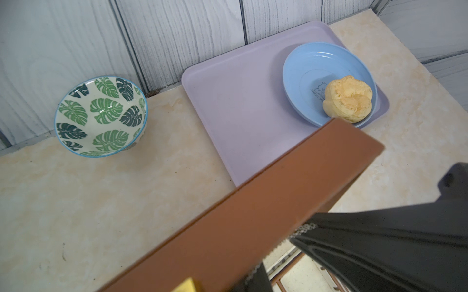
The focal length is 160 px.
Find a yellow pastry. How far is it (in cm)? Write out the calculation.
Position in the image: (346, 104)
Opposite edges: (325, 91), (371, 105)
Size in pixels = sqrt((371 - 325)**2 + (105 - 91)**2) = 48 px
Physical size ~ 8.6 cm
Distance from the camera = focal length * physical size / size in pixels = 160 * 8.6 / 48 = 28.7 cm
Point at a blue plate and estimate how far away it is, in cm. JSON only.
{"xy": [317, 63], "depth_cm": 37.0}
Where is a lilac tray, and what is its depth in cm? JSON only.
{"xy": [254, 125], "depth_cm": 31.4}
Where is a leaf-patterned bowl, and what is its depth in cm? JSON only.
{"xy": [101, 114], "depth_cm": 27.5}
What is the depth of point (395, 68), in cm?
40.6
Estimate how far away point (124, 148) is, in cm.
22.9
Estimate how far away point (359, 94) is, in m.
0.316
